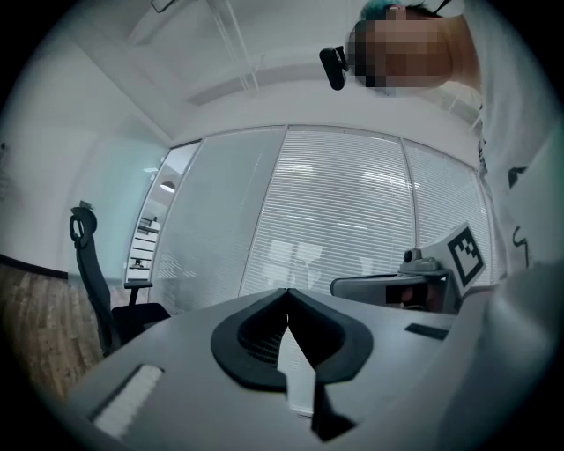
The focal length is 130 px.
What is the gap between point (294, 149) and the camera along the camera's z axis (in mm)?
1059

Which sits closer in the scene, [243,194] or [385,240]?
[385,240]

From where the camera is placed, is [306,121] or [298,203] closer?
[298,203]

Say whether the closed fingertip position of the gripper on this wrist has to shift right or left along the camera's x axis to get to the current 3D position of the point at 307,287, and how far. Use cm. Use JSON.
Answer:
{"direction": "right", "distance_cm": 14.1}

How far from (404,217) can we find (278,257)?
2.960ft

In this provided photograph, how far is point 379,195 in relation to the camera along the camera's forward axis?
796 millimetres

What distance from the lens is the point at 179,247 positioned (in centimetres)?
104.7

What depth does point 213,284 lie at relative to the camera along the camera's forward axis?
88.0cm

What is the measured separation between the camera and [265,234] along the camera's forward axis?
90.0 cm

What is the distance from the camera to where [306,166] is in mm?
985

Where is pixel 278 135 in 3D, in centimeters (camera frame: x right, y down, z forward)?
(-4.1, -87.2, 115.2)

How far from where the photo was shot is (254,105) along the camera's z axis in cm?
134.2

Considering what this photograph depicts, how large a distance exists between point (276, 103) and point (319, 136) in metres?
0.729

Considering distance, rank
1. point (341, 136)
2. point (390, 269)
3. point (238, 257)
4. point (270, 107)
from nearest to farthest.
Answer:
point (390, 269) < point (238, 257) < point (341, 136) < point (270, 107)

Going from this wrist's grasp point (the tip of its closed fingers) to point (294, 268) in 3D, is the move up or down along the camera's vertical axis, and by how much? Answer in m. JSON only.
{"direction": "down", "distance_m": 0.218}

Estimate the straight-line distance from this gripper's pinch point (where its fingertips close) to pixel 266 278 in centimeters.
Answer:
77.4

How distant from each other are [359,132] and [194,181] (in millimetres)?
1718

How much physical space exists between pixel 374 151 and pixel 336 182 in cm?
48.4

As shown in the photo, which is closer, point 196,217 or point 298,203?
point 298,203

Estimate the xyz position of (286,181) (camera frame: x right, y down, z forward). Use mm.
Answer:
(29, -325, 982)

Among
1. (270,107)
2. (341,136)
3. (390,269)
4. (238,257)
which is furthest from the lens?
(270,107)

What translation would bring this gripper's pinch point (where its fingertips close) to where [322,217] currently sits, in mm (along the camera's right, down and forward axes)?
(253, -102, 738)

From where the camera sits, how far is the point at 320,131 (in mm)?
1065

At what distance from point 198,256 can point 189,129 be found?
7.137 feet

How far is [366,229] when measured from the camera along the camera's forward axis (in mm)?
763

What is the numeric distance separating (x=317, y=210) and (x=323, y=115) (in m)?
1.018

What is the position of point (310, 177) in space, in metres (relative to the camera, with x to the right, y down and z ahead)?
(0.205, -0.352, 0.950)
